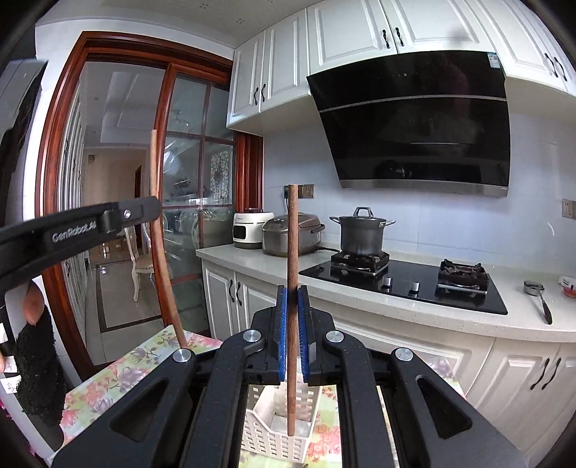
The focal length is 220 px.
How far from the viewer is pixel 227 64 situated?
1.29 m

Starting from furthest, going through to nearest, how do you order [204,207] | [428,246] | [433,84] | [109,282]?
[109,282] > [204,207] > [428,246] > [433,84]

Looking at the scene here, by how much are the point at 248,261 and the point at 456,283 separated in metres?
0.94

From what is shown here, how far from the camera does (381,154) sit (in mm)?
942

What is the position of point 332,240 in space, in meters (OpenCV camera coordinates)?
(0.266, 0.014, 1.373)

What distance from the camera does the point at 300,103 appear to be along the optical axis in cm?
104.2

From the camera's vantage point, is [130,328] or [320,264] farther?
[130,328]

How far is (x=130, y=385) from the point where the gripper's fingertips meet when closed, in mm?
492

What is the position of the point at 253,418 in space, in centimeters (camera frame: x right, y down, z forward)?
(-4.2, 21.5, 19.7)

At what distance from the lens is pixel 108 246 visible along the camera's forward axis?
169.59 inches

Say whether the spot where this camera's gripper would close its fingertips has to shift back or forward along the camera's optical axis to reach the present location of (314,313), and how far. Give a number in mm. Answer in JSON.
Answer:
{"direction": "back", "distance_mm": 32}

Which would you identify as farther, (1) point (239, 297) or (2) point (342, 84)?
(1) point (239, 297)

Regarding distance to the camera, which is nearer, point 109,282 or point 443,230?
point 443,230

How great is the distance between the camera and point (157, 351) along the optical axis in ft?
1.52

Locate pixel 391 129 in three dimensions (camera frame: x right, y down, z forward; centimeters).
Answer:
(45.3, -48.5, 83.1)

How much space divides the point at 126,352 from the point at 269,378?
6.523ft

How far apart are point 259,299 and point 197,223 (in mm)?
823

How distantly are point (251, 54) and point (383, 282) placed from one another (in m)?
1.64

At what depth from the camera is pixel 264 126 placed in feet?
4.61

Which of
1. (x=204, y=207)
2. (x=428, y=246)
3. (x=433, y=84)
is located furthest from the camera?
(x=204, y=207)

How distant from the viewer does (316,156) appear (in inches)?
54.37

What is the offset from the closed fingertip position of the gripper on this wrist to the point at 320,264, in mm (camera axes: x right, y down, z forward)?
(142, 85, 873)

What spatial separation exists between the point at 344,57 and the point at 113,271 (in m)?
4.51

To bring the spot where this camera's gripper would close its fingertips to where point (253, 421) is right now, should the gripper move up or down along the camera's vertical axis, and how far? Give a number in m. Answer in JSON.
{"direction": "down", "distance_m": 0.188}

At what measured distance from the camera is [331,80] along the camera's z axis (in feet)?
2.73

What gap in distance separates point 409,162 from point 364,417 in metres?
1.07

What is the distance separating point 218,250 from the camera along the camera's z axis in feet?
4.43
